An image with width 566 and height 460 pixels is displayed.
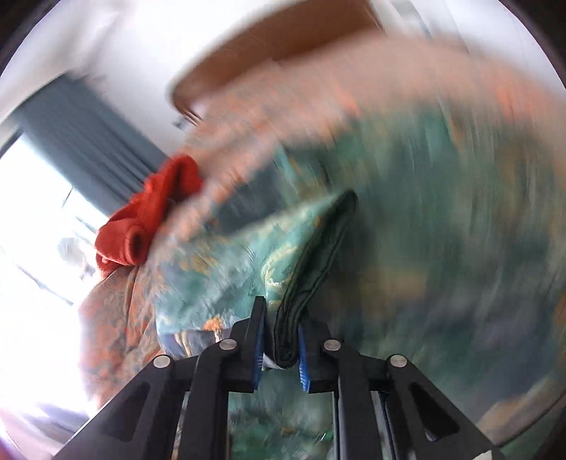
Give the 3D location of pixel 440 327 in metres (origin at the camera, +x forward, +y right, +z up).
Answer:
(0.106, 0.107, -0.056)

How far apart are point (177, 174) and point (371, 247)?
2.149 ft

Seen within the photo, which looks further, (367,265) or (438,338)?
(367,265)

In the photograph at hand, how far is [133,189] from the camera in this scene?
208.6cm

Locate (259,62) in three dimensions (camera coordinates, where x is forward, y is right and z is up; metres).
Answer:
(1.184, -0.141, 1.326)

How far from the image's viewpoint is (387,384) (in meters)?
0.06

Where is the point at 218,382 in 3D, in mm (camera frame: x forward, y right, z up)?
(58, -20, -46)

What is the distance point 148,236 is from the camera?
1.961ft

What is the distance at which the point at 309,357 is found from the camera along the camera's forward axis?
0.08 metres

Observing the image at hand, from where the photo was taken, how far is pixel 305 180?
0.29 metres

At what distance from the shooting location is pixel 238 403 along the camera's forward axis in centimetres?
16.9

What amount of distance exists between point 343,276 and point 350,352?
111mm

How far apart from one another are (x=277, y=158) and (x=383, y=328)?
11.51 inches

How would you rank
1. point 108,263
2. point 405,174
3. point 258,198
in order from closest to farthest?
1. point 405,174
2. point 258,198
3. point 108,263

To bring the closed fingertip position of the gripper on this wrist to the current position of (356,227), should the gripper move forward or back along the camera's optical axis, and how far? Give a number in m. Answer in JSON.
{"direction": "forward", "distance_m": 0.068}

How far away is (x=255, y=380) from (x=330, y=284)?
0.13 meters

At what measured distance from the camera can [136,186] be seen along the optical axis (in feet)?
6.92

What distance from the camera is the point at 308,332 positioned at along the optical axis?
9.1 cm

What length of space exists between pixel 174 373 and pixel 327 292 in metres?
0.14

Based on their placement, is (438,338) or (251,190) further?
(251,190)

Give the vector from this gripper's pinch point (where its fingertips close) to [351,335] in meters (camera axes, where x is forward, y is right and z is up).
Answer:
(0.020, 0.054, -0.035)

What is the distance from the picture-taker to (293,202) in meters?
0.28

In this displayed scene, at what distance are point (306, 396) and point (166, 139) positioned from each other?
8.782 ft

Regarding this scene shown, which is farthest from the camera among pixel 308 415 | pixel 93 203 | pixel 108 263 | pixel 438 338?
pixel 93 203

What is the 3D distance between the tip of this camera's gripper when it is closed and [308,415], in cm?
10.5

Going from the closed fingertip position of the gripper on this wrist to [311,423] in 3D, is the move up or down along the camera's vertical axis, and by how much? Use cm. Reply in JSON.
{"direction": "down", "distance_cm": 10.7}

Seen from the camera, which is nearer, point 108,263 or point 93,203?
point 108,263
